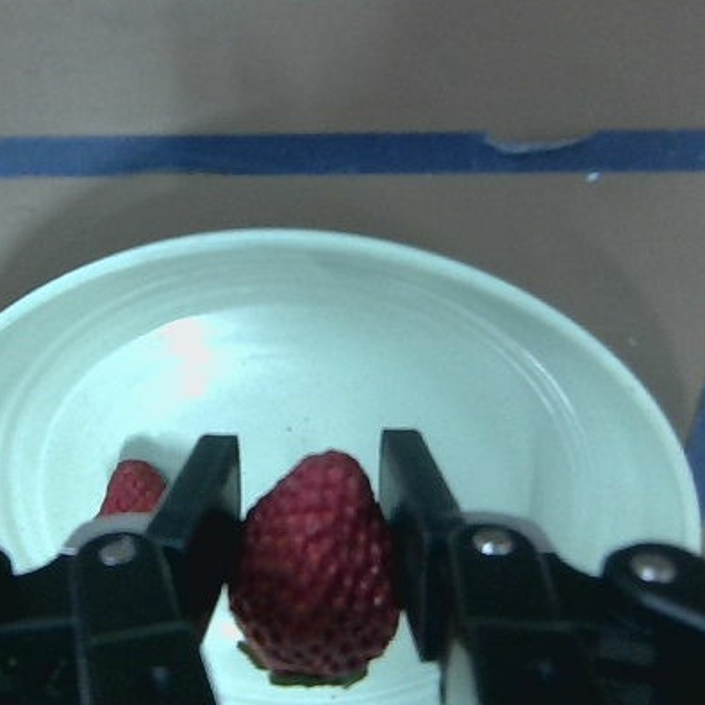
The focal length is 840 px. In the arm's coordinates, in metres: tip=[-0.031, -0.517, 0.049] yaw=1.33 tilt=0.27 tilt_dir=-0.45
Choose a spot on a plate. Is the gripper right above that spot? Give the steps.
Plate: at (293, 340)
Where the gripper would land: (306, 477)
Offset right in the picture ≈ -0.003 m
Offset up in the picture ≈ 0.004 m
Picture right, in the arm's axes = (cos(yaw), sin(yaw)) = (cos(1.33), sin(1.33)) = (0.238, 0.971)
Picture up, in the arm's axes = (-sin(yaw), cos(yaw)) = (-0.971, 0.238)
Move = offset right × picture right + offset up × picture up = -0.003 × (0.238, 0.971) + 0.004 × (-0.971, 0.238) = (-0.005, -0.002) m
New position = tip + move = (-0.031, -0.517) + (-0.005, -0.002) = (-0.036, -0.519) m
Distance to move = √((-0.005)² + (-0.002)²) = 0.005 m
Lined up (within 0.02 m)? 0.005 < 0.02, so yes
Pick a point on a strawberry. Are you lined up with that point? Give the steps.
Strawberry: at (313, 588)
Where the gripper would land: (306, 477)
Offset right in the picture ≈ 0.001 m
Offset up in the picture ≈ 0.012 m, ignoring height (the point only appears below the landing spot because of the viewpoint)
Picture right, in the arm's axes = (cos(yaw), sin(yaw)) = (cos(1.33), sin(1.33)) = (0.238, 0.971)
Picture up, in the arm's axes = (-sin(yaw), cos(yaw)) = (-0.971, 0.238)
Move = offset right × picture right + offset up × picture up = 0.001 × (0.238, 0.971) + 0.012 × (-0.971, 0.238) = (-0.011, 0.004) m
New position = tip + move = (-0.031, -0.517) + (-0.011, 0.004) = (-0.042, -0.513) m
Distance to move = √((-0.011)² + 0.004²) = 0.012 m
Lined up (within 0.02 m)? 0.012 < 0.02, so yes
